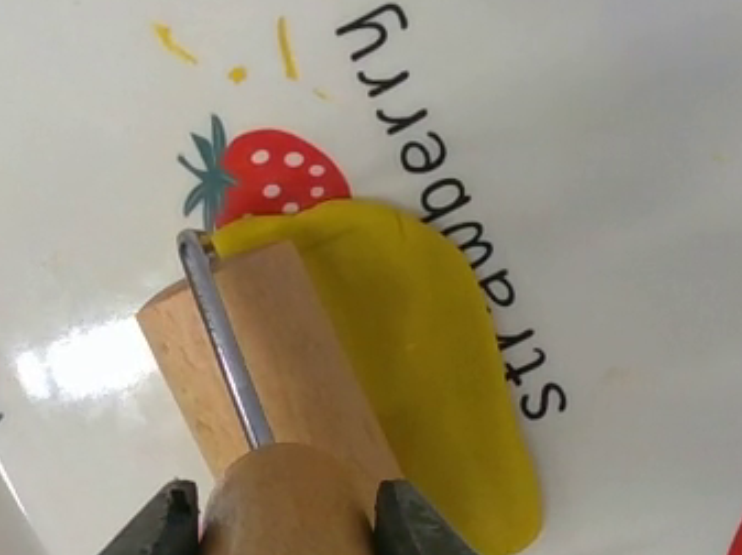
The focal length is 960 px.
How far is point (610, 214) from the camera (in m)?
0.226
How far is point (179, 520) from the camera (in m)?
0.126
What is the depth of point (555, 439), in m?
0.240
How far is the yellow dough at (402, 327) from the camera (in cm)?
24.0
